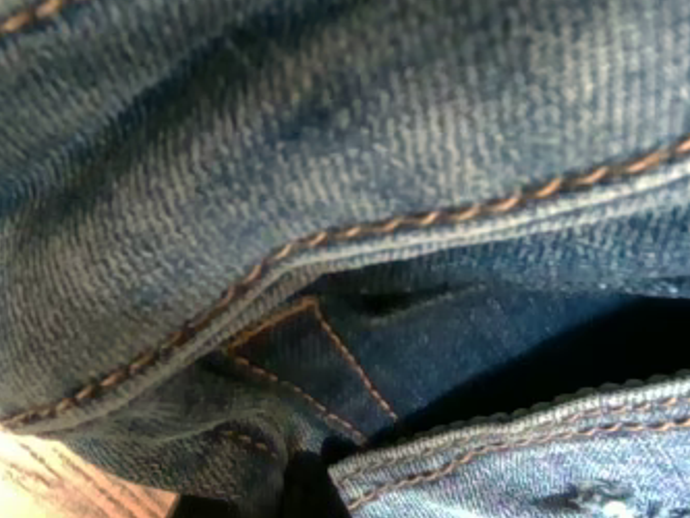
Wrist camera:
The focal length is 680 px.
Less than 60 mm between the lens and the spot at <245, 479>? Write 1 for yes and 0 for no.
0
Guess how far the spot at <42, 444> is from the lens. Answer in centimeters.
The spot at <42, 444> sits 10 cm from the camera.
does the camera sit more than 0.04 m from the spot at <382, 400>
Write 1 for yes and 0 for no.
1
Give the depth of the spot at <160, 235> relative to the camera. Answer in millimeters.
The estimated depth of the spot at <160, 235> from the camera is 68 mm.
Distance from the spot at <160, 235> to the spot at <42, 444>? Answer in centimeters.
The 3D distance between the spot at <42, 444> and the spot at <160, 235> comes to 6 cm.
